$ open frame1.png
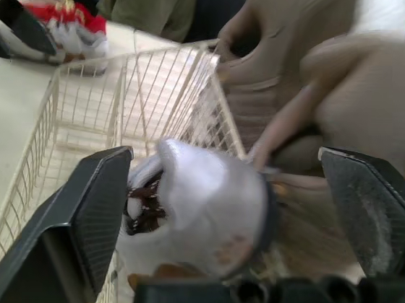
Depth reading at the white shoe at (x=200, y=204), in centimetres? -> The depth of the white shoe at (x=200, y=204) is 12.3 centimeters.
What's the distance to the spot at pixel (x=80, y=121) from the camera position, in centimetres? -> Along the camera's viewing axis, the spot at pixel (x=80, y=121) is 37.3 centimeters out.
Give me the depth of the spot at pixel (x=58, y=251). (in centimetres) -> From the lens, the spot at pixel (x=58, y=251) is about 6.1 centimeters away.
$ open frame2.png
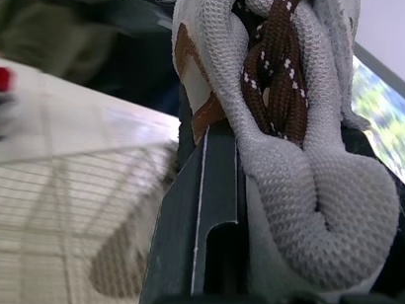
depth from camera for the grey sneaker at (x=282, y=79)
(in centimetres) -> Looking through the camera, the grey sneaker at (x=282, y=79) is about 7.2 centimeters away.
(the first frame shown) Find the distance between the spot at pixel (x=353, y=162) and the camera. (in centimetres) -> The camera is separated from the spot at pixel (x=353, y=162) by 8.2 centimeters.
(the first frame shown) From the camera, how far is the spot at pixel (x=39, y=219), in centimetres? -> The estimated depth of the spot at pixel (x=39, y=219) from the camera is 6.1 centimeters.
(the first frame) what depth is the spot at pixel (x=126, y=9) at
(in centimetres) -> The picture puts the spot at pixel (x=126, y=9) at a depth of 81.8 centimeters.
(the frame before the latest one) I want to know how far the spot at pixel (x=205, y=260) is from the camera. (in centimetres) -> Along the camera's viewing axis, the spot at pixel (x=205, y=260) is 12.8 centimeters out.
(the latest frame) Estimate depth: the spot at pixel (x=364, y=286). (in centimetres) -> The spot at pixel (x=364, y=286) lies at roughly 5.8 centimeters from the camera.
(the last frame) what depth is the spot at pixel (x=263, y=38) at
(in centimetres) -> The z-distance from the camera to the spot at pixel (x=263, y=38) is 7.6 centimeters.
